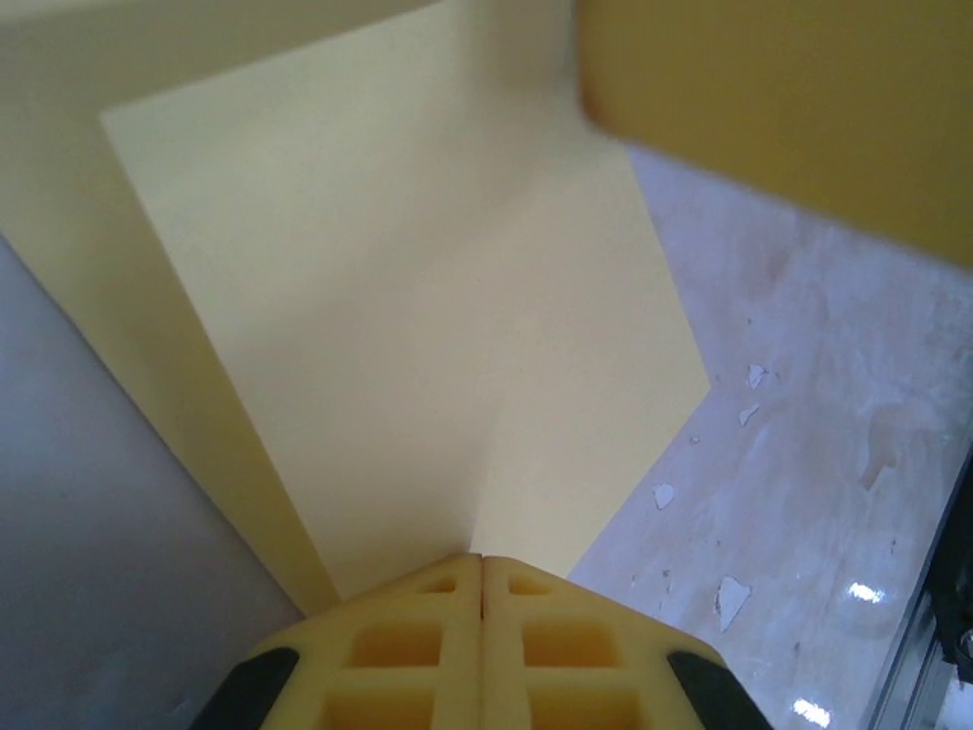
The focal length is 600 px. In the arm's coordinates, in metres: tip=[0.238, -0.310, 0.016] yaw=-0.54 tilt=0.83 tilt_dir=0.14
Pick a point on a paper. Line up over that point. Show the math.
Paper: pixel (441, 335)
Where the gripper would land: (473, 585)
Gap right in the picture ≈ -0.008 m
Gap up in the picture ≈ 0.039 m
Picture right, in the arm's axes = (cos(yaw), sin(yaw)) = (cos(-0.54), sin(-0.54)) = (0.858, -0.514)
Picture up, in the arm's axes = (-sin(yaw), cos(yaw)) = (0.514, 0.858)
Move = gap right · picture right + gap up · picture up = -0.008 · (0.858, -0.514) + 0.039 · (0.514, 0.858) = (0.013, 0.038) m
Goal = tip + move = (0.238, -0.310) + (0.013, 0.038) = (0.251, -0.272) m
Length of the move = √(0.013² + 0.038²) = 0.040 m
Already lined up (within 0.02 m)? 0.040 ≥ 0.02, so no
